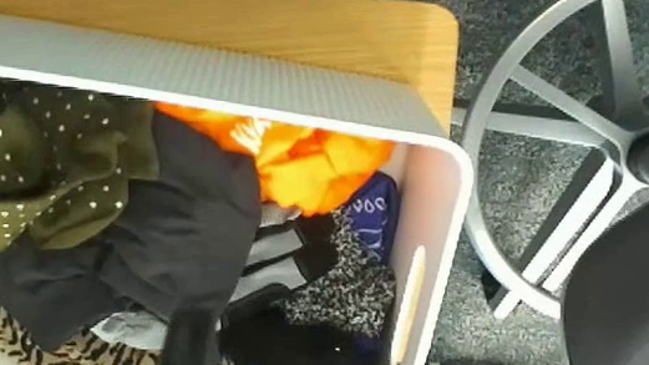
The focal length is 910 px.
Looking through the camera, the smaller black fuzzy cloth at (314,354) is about 26.8 in away.
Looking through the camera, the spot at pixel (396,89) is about 25.6 in away.
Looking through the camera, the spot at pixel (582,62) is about 54.6 in away.
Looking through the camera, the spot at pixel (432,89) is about 26.8 in away.
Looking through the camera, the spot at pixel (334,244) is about 27.3 in away.
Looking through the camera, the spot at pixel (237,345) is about 28.1 in away.
